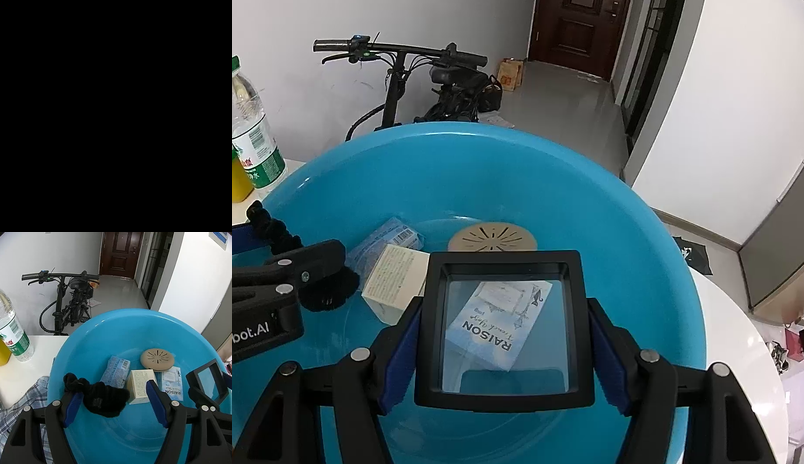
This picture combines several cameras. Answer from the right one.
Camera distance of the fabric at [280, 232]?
It's 12.9 cm away.
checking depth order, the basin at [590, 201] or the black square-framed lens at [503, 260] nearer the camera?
I'd say the black square-framed lens.
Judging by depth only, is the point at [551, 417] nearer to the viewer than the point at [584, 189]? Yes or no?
yes
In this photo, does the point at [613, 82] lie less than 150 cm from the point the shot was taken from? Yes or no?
no
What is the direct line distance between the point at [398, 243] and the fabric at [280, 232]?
11.2 cm or so.
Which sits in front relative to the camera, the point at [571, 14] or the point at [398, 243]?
I'd say the point at [398, 243].
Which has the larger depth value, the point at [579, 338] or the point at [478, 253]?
I'd go with the point at [478, 253].
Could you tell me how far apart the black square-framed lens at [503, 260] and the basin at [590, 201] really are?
I'd say 12.8 cm.
